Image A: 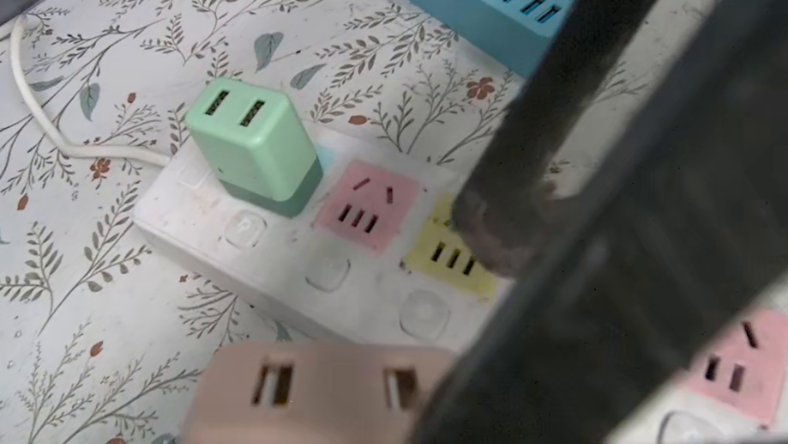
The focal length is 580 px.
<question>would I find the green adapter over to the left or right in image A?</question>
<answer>left</answer>
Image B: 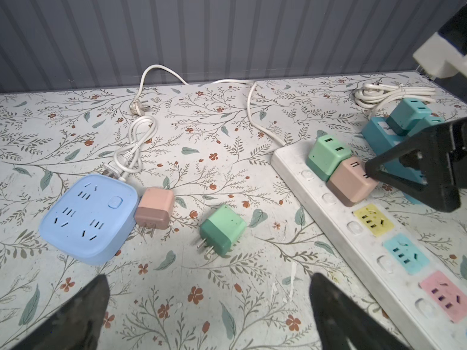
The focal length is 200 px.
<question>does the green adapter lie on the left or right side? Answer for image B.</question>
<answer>right</answer>
